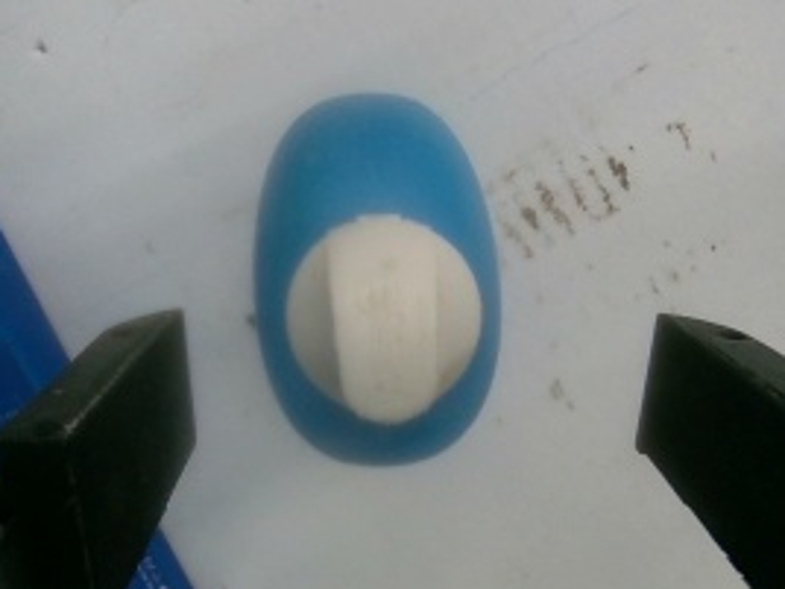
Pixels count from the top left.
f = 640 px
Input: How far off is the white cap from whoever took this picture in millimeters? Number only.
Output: 97
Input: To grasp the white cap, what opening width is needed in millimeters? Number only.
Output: 32
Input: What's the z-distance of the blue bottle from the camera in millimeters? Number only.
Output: 99
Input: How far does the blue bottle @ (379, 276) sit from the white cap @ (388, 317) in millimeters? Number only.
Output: 7
